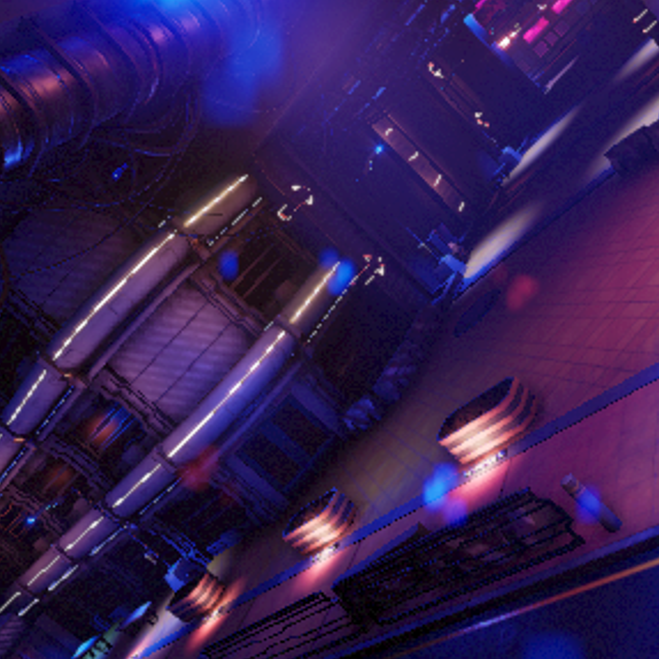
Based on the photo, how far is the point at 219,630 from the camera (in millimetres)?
21249

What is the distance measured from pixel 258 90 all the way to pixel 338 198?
5.78 meters

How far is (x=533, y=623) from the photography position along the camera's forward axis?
33.7ft

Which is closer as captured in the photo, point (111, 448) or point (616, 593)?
point (616, 593)

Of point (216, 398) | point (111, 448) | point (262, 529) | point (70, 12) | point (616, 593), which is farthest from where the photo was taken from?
point (111, 448)

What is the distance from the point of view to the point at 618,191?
71.6ft

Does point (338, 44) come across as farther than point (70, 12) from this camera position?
Yes

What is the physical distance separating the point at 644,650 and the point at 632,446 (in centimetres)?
373

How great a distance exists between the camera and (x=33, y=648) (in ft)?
112

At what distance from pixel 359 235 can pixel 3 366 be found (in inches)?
556

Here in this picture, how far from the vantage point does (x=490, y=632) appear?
35.9 ft

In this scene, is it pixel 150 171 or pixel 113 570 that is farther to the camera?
pixel 113 570

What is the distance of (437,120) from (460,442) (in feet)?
93.4

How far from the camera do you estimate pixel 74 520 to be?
102 ft

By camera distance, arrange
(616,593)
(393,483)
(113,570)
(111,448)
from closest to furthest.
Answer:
1. (616,593)
2. (393,483)
3. (111,448)
4. (113,570)

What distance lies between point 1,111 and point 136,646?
71.0ft

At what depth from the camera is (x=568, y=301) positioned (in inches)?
721

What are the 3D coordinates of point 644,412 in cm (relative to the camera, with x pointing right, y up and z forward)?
(521, -138, 1170)

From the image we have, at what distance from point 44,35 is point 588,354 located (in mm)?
12276

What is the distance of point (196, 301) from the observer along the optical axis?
81.1ft

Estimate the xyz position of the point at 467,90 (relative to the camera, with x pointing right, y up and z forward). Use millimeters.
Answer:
(8268, 13948, 43593)

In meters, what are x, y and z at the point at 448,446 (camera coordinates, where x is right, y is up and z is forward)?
(2.64, -2.58, 15.73)

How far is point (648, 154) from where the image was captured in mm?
21639
